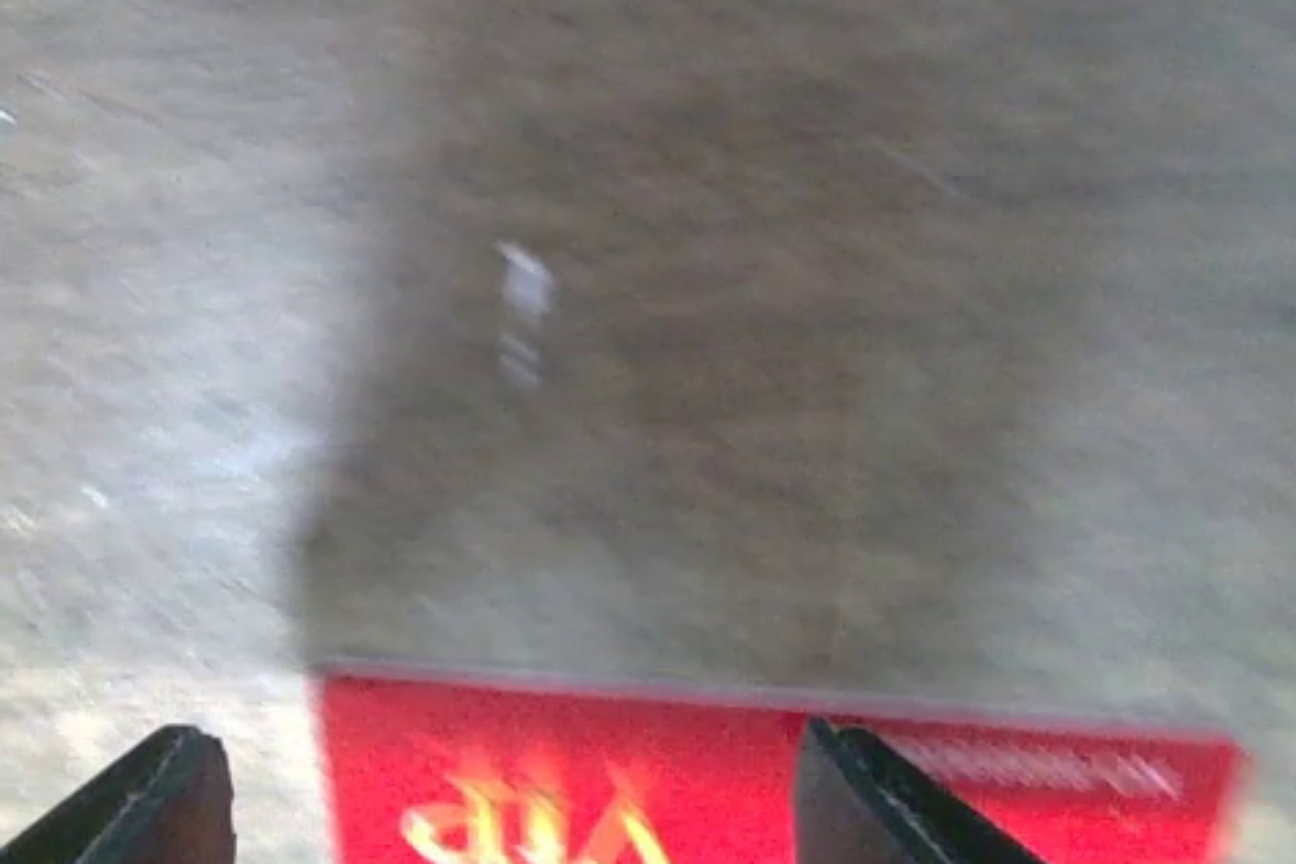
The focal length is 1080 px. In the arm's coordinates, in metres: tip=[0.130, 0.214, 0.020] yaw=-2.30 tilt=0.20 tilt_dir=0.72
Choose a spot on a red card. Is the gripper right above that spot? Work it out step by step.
Red card: at (570, 859)
Going straight down, the gripper lands at: (534, 712)
Offset right in the picture: about 0.005 m
Offset up in the picture: about -0.019 m
Picture right, in the arm's axes = (cos(yaw), sin(yaw)) = (cos(-2.30), sin(-2.30)) = (-0.666, -0.746)
Picture up, in the arm's axes = (-sin(yaw), cos(yaw)) = (0.746, -0.666)
Move = offset right * picture right + offset up * picture up = 0.005 * (-0.666, -0.746) + (-0.019) * (0.746, -0.666) = (-0.018, 0.009) m
Goal = tip + move = (0.130, 0.214) + (-0.018, 0.009) = (0.112, 0.223) m
Distance to move = sqrt((-0.018)^2 + 0.009^2) = 0.02012 m
Lined up (within 0.02 m)? 0.02012 >= 0.02, so no
